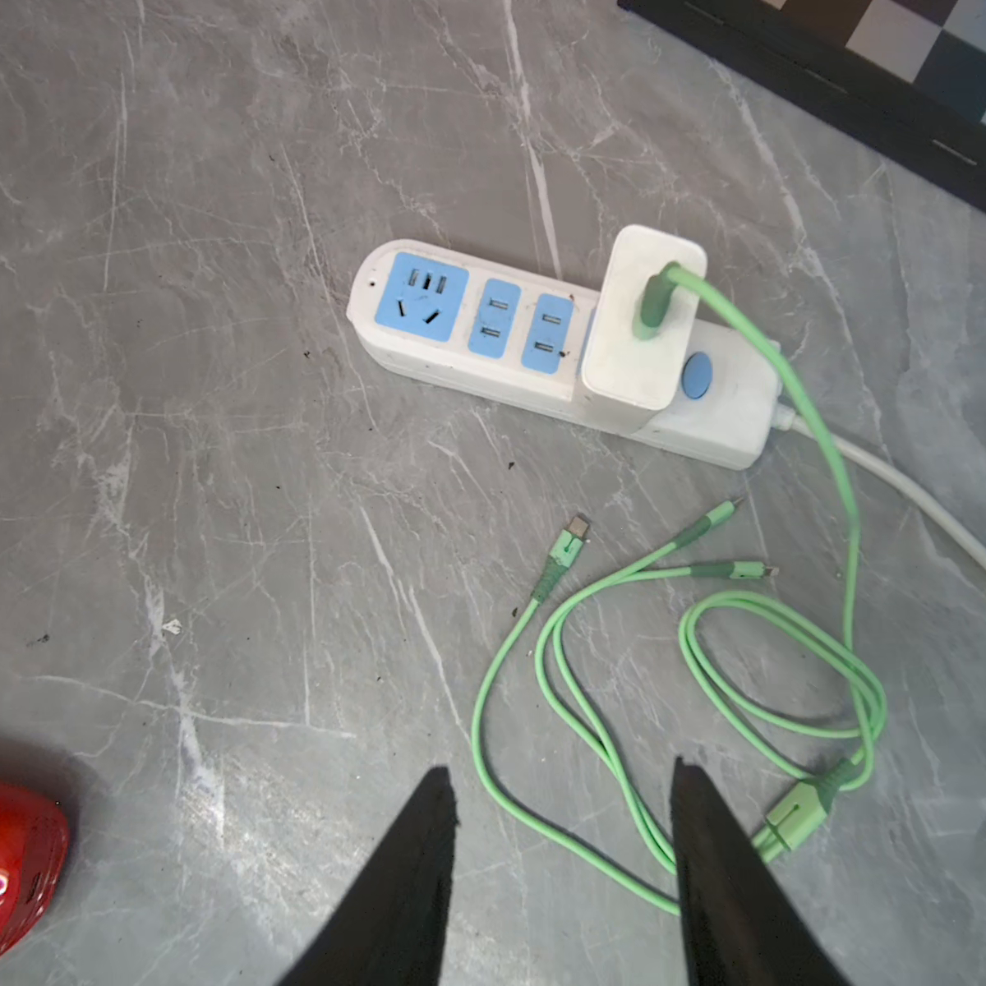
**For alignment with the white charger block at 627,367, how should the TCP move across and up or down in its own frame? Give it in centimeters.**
Go 1.9 cm right and 3.8 cm up.

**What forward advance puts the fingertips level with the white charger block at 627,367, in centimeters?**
Around 11.5 cm to go.

